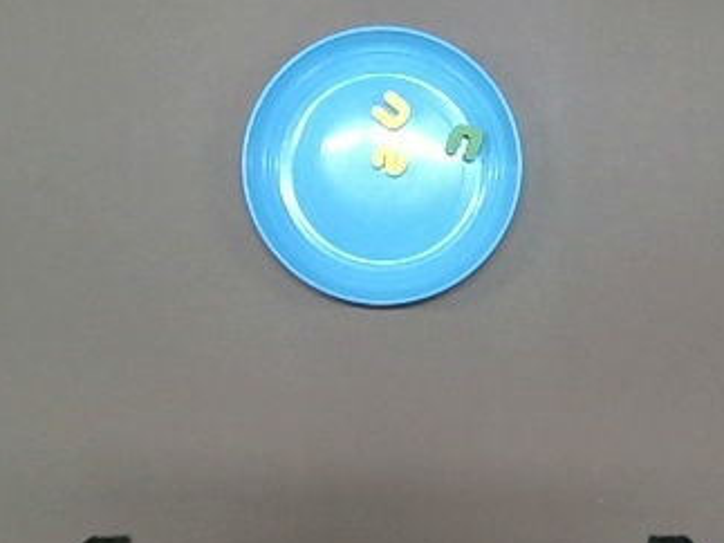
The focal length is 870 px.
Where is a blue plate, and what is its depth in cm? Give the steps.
Location: (379, 216)
Edges: (243, 166), (521, 166)
Span in the image = 521 − 243 = 278 px
True span ≈ 19.7 cm
Depth = focal length × true span ÷ span in the image = 870 × 19.7 ÷ 278 = 61.7 cm
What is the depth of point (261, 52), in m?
0.638
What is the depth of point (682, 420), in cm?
64.3
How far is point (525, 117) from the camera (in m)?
0.646
